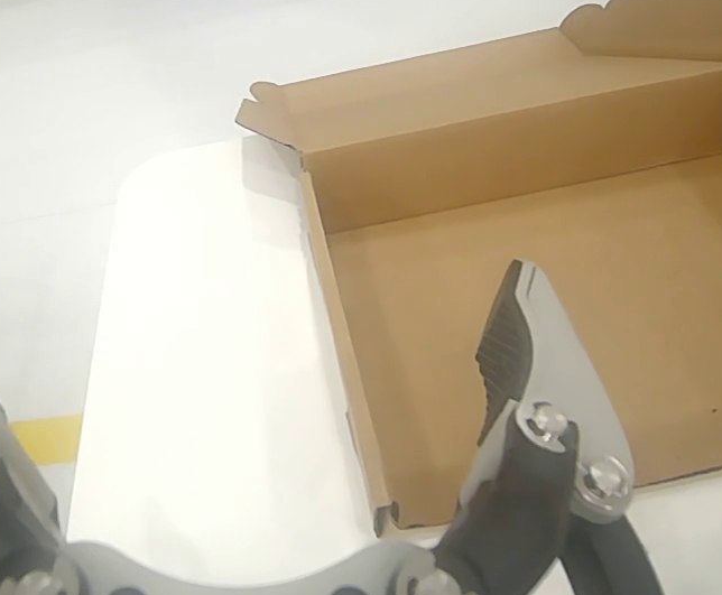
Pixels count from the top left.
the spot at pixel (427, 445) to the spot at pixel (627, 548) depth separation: 0.231m
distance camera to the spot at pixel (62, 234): 1.231m
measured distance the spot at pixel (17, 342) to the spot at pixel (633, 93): 1.247m
